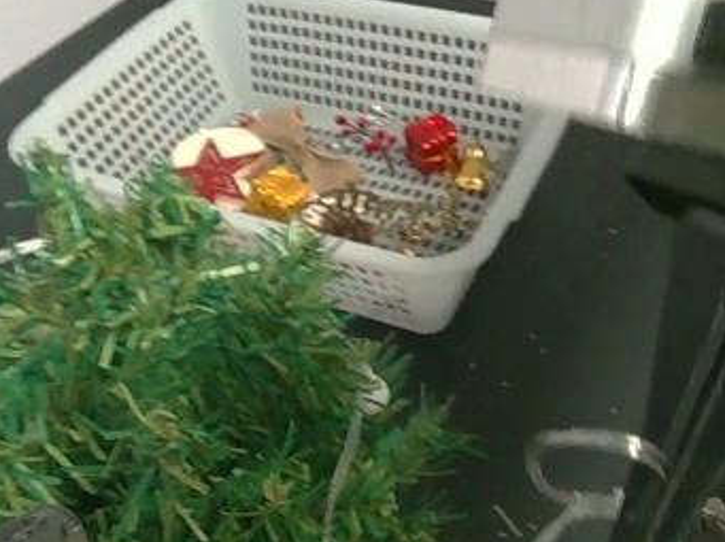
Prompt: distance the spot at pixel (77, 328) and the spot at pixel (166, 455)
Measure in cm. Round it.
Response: approximately 4 cm

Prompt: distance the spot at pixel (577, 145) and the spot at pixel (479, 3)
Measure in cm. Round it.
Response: approximately 27 cm

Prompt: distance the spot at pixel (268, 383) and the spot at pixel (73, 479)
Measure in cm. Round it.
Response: approximately 7 cm

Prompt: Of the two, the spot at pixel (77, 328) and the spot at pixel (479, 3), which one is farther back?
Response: the spot at pixel (479, 3)

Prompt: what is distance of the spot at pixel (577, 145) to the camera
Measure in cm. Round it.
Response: approximately 68 cm

